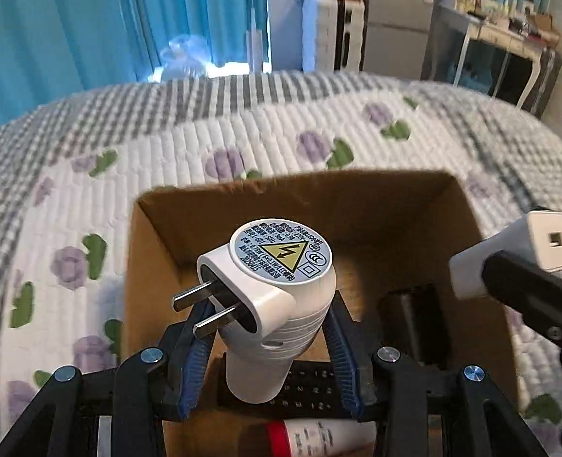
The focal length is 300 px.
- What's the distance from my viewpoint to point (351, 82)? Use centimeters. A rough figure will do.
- 41 cm
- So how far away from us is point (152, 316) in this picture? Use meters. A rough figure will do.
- 0.16 m
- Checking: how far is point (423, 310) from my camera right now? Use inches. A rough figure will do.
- 8 in
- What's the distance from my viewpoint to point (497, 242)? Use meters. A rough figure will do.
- 0.09 m
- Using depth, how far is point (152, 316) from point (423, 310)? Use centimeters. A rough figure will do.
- 20 cm
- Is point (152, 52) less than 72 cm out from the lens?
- no
